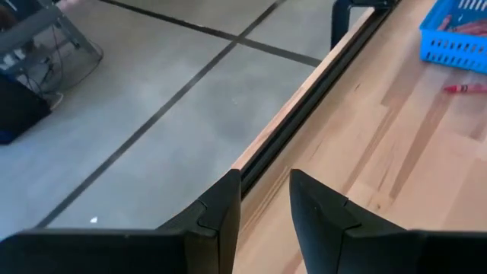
the blue basket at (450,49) forward separation from the gripper tips along the approach axis: 233mm
the red crayon at (475,87) forward separation from the gripper tips along the approach axis: 217mm
lateral correction for the red crayon at (475,87): Right 282mm
the blue basket lateral offset from jaws: Right 249mm
